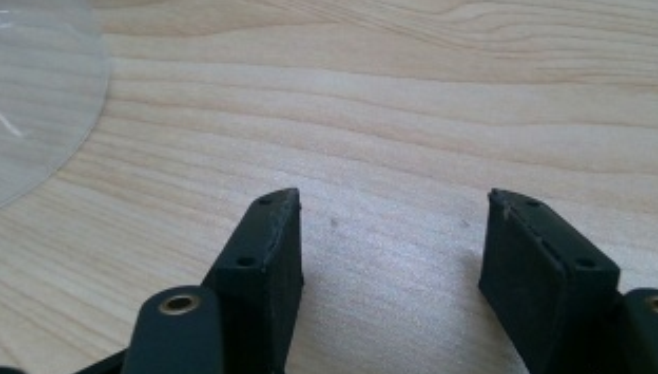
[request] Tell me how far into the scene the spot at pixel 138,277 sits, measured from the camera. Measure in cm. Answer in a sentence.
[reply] It's about 11.5 centimeters away.
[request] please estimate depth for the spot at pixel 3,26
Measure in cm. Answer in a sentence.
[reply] Its depth is about 17.2 centimeters.
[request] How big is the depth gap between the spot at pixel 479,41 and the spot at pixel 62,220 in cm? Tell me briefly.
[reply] Around 2.5 centimeters deeper.
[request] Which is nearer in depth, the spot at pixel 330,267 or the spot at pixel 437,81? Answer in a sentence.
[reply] The spot at pixel 330,267 is nearer the lens.
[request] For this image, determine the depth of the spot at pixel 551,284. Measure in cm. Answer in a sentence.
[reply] The spot at pixel 551,284 sits about 6.8 centimeters away.
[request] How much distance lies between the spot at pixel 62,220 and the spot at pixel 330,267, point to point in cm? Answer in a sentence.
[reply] That's roughly 7.3 centimeters.
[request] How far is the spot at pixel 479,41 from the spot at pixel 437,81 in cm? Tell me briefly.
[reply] About 2.3 centimeters, straight-line.
